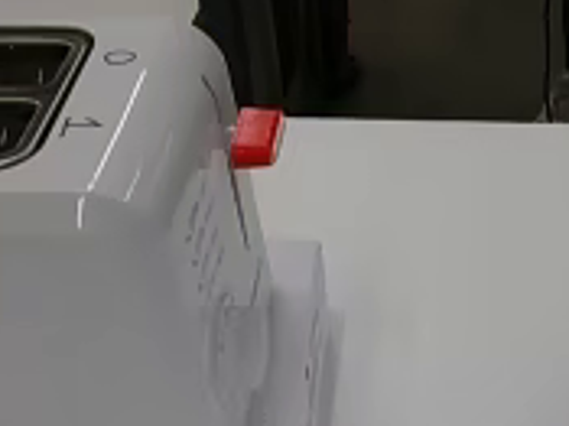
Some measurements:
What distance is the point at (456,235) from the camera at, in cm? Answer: 67.3 centimeters
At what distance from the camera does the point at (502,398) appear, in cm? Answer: 56.4 centimeters
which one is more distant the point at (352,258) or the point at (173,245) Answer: the point at (352,258)
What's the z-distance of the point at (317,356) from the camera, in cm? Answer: 57.5 centimeters
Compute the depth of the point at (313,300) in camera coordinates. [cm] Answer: 57.4 centimeters
